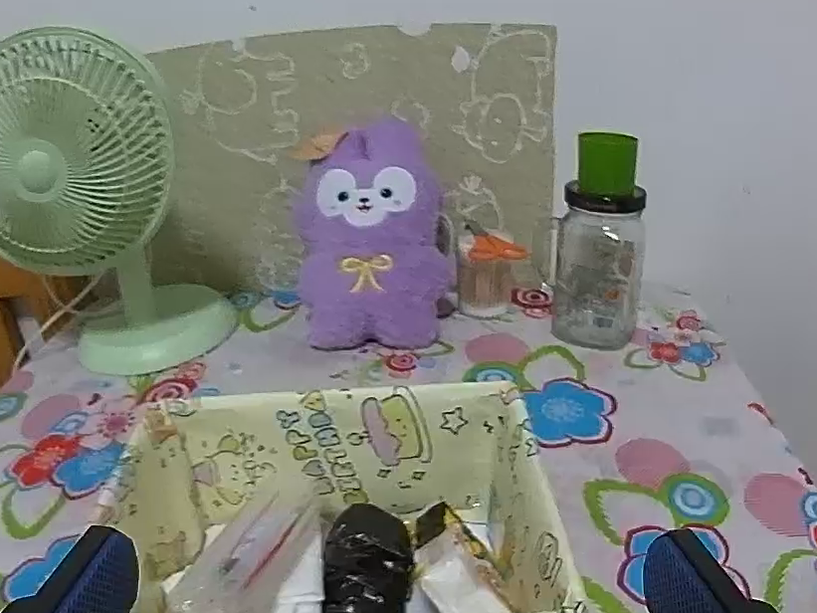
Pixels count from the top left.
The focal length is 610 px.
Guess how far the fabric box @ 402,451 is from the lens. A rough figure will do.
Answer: Estimated at 32 cm.
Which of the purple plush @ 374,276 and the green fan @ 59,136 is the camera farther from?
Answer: I'd go with the purple plush.
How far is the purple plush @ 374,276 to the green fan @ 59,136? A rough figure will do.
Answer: approx 29 cm
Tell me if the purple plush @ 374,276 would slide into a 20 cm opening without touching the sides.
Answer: Yes.
